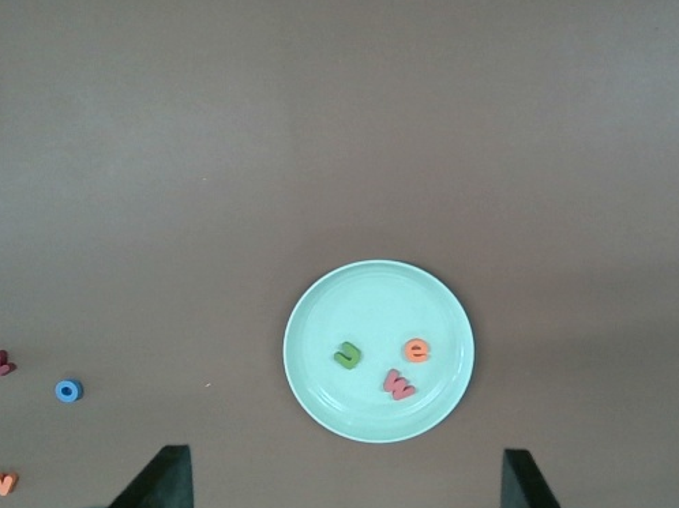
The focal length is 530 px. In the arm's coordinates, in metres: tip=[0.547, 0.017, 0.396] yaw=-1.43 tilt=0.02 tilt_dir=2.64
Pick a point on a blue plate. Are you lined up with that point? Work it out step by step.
Blue plate: pixel (372, 304)
Where the gripper would land: (377, 276)
Gap right in the image ≈ -0.005 m
Gap up in the image ≈ -0.030 m
Image right, in the arm's axes = (cos(yaw), sin(yaw)) = (cos(-1.43), sin(-1.43)) = (0.140, -0.990)
Image up, in the arm's axes = (-sin(yaw), cos(yaw)) = (0.990, 0.140)
Move = gap right × image right + gap up × image up = -0.005 × (0.140, -0.990) + (-0.030) × (0.990, 0.140) = (-0.030, 0.001) m
New position = tip + move = (0.547, 0.017) + (-0.030, 0.001) = (0.517, 0.018) m
Distance to move = √((-0.030)² + 0.001²) = 0.030 m
Lined up (within 0.02 m)? 0.030 ≥ 0.02, so no
